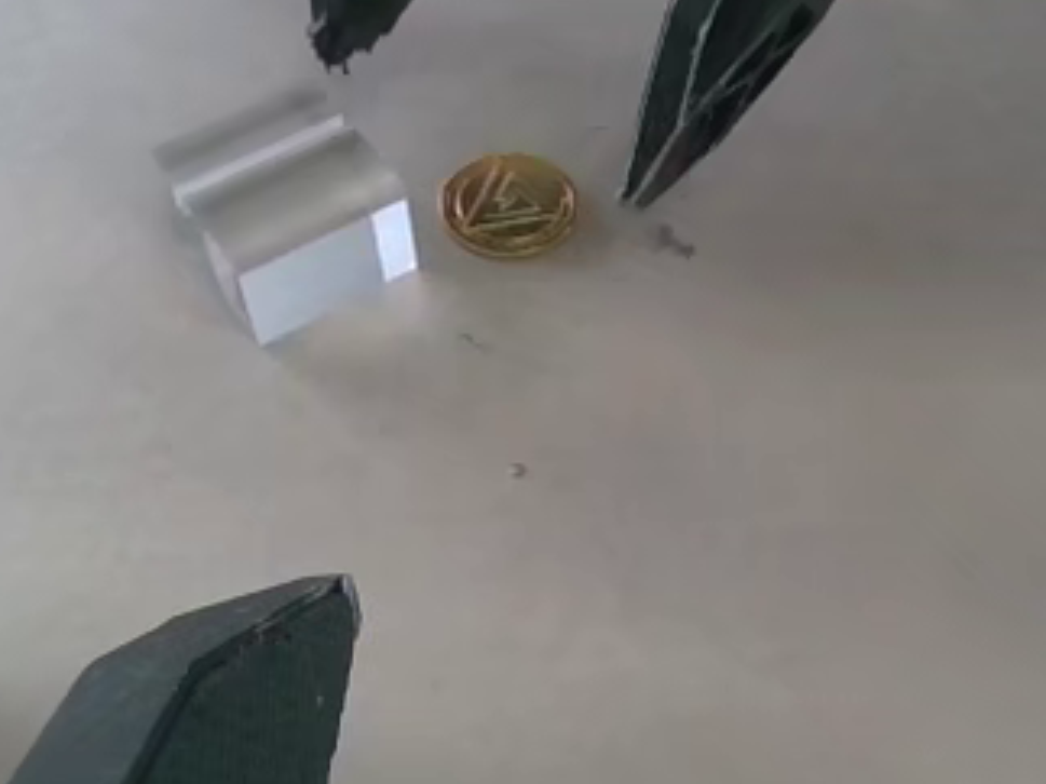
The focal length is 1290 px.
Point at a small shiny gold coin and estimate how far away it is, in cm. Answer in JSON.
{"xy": [506, 202], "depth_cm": 21.4}
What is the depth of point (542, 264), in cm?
20.8
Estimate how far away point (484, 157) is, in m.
0.219
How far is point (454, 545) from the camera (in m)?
0.179
